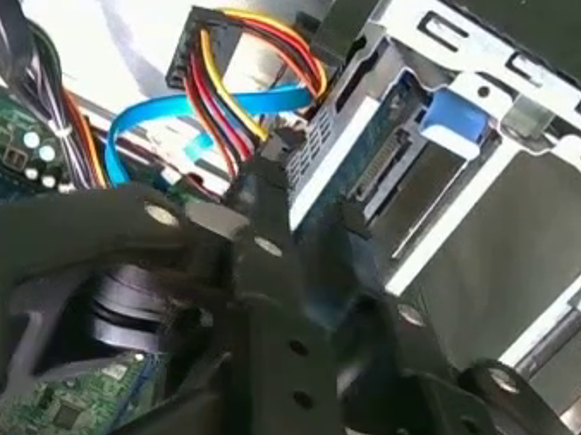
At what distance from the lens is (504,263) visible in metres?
0.279

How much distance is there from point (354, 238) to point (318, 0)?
0.680 feet

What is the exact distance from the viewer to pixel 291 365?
86 millimetres

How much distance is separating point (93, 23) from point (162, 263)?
25.7cm

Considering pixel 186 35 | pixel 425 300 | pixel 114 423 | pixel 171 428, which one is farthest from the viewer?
pixel 114 423

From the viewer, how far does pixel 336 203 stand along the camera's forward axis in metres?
0.159

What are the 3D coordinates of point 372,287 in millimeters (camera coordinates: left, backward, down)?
(-15, -130, 13)

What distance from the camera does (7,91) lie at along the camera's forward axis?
0.334 m

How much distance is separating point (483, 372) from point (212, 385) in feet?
0.180

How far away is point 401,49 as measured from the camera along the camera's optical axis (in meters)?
0.204

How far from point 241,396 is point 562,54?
4.81 inches

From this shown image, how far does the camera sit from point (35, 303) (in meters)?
0.085

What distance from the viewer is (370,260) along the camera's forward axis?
140mm

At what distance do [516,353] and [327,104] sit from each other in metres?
0.105

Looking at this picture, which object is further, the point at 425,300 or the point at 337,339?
the point at 425,300

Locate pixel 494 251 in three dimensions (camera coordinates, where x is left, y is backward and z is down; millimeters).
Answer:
(-86, -292, 15)

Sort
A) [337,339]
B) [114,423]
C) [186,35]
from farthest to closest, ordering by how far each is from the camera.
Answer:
[114,423]
[186,35]
[337,339]

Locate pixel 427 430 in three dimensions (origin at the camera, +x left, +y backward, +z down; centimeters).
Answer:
(-1.8, -9.2, 2.9)

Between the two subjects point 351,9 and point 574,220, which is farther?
point 574,220

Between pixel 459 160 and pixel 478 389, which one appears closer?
pixel 478 389

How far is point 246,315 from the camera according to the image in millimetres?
93

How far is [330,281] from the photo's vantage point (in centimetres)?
13.5
